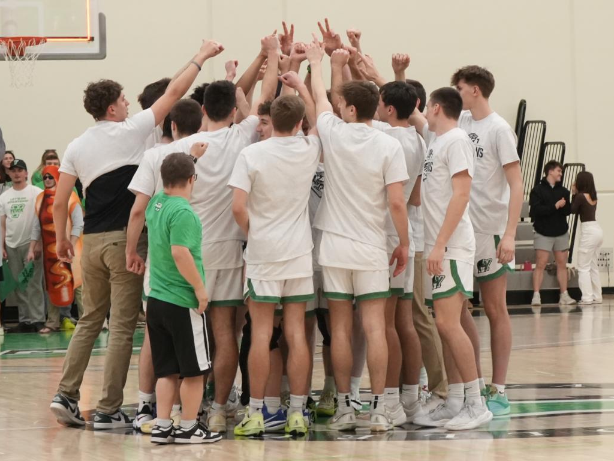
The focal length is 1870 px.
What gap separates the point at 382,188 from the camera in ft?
33.0

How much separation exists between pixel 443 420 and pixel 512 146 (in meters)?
1.77

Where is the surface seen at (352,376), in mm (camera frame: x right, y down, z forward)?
(279, 887, 11344)

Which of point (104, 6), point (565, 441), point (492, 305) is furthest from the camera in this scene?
point (104, 6)

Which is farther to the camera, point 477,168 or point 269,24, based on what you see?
point 269,24

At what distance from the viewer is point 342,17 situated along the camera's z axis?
28.4 metres

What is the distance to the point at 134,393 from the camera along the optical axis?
1279 cm

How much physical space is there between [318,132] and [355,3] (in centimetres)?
1861

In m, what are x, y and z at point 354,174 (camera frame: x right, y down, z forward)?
(0.25, -0.30, 10.00)

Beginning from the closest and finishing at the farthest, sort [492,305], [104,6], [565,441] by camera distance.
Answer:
[565,441] < [492,305] < [104,6]

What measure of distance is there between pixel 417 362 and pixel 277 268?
1.39m

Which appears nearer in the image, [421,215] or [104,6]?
[421,215]

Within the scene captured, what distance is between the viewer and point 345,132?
1003cm

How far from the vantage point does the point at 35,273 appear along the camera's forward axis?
22.1 meters

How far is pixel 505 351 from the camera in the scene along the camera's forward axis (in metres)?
11.1

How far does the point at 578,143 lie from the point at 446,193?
19.5 meters

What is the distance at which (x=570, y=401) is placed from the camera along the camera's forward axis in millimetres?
11359

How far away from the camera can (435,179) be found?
10328 millimetres

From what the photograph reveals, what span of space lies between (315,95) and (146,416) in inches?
79.5

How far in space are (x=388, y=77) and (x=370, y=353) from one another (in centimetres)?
1847

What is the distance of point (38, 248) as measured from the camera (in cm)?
2175

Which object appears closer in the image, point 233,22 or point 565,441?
point 565,441

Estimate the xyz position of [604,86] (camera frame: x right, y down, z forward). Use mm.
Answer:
(4684, -2273, 29453)
